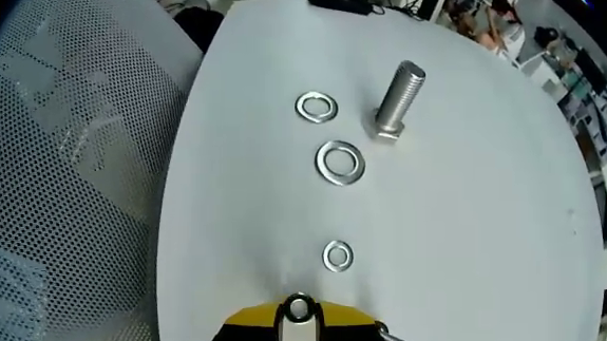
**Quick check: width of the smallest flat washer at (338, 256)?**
2.0 cm

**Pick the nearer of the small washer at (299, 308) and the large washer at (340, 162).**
the small washer

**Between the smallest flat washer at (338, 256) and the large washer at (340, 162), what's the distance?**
6.7 cm

